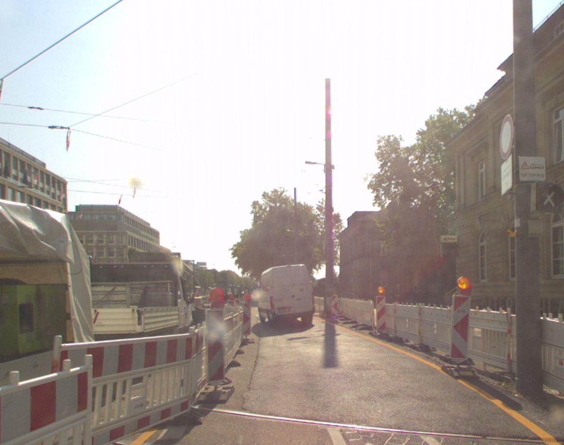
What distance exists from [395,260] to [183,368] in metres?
50.6

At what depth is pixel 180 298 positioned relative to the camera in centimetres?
1182

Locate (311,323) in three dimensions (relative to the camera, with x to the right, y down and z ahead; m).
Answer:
(1.38, 4.41, 19.32)

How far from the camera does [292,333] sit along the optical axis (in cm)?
1588

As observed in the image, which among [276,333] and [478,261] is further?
[478,261]

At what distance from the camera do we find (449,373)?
6.76m

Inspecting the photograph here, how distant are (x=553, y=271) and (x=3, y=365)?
59.5ft

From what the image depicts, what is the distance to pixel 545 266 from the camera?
16.7 meters

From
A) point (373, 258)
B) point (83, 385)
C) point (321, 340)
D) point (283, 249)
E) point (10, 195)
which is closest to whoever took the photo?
point (83, 385)

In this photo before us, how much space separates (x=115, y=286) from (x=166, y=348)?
5.76 m

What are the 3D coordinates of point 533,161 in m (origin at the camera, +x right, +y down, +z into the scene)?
(3.48, -0.83, 5.97)

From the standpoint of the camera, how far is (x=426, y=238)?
44.5m

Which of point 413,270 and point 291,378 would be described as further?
point 413,270

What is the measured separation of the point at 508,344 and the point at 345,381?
2711mm

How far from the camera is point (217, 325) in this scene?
260 inches

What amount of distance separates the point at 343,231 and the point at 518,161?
5730 centimetres

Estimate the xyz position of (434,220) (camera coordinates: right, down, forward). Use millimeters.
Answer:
(14740, -189, 41640)

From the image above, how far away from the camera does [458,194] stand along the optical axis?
2653 cm

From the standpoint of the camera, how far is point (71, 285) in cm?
615

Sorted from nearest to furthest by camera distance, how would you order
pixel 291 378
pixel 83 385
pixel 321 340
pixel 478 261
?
pixel 83 385, pixel 291 378, pixel 321 340, pixel 478 261

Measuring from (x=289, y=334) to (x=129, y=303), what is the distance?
23.7ft

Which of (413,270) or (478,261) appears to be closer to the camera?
(478,261)

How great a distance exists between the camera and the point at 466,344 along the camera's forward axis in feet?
22.9
